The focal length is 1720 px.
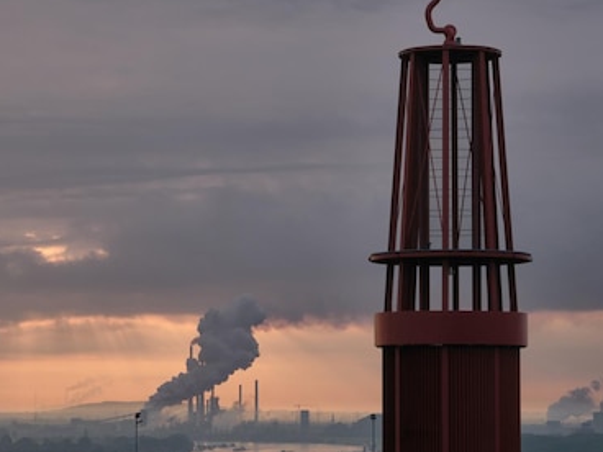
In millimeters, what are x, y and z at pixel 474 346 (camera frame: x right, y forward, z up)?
(7967, 79680, -5556)

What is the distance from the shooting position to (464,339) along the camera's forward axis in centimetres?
7942

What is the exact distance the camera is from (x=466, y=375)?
7966 centimetres

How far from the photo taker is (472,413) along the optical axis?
79399mm

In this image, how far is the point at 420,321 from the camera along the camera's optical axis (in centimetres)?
7992

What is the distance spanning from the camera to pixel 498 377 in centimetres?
8014

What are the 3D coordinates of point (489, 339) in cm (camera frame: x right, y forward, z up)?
(864, 7964, -525)

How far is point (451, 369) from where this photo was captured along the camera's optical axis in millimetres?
79637

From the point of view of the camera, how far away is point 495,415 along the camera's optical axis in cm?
7968

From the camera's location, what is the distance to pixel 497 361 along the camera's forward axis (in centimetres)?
8015

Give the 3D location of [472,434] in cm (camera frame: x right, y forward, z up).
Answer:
(787, 7945, -961)

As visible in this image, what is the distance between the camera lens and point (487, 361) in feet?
262
